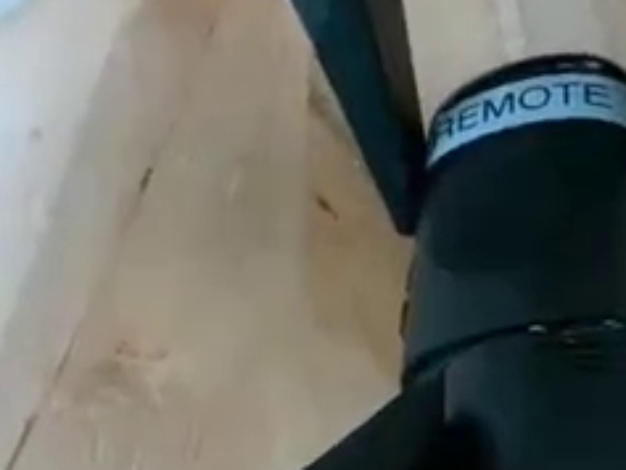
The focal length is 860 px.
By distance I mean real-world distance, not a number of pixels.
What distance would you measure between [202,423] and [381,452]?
2.69 inches

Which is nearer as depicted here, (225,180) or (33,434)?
(33,434)

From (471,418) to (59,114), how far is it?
0.14 meters

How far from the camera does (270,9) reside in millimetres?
233

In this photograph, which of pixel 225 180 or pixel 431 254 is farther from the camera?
pixel 225 180

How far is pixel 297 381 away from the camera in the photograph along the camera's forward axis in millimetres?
148

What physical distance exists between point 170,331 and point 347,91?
53 mm

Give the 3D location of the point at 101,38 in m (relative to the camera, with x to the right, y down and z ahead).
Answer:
(-0.052, -0.050, 0.238)

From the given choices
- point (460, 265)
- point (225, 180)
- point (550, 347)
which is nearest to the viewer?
point (550, 347)

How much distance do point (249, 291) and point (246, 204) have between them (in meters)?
0.02

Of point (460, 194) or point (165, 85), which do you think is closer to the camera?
point (460, 194)

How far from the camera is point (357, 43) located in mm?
150

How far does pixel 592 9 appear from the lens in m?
0.21

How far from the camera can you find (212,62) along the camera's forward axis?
0.724 feet

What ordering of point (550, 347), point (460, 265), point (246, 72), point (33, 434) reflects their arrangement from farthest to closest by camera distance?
point (246, 72) > point (33, 434) > point (460, 265) > point (550, 347)

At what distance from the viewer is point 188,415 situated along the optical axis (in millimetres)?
148

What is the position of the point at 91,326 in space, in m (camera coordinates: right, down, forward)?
(-0.039, 0.017, 0.168)

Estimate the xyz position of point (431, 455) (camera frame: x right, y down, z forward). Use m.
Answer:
(0.012, 0.023, 0.089)

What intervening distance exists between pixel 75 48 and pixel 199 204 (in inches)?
2.98

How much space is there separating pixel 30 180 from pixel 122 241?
33 millimetres

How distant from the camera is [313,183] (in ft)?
0.60

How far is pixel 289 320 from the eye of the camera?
0.519 feet

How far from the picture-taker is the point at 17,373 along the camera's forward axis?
0.537 feet
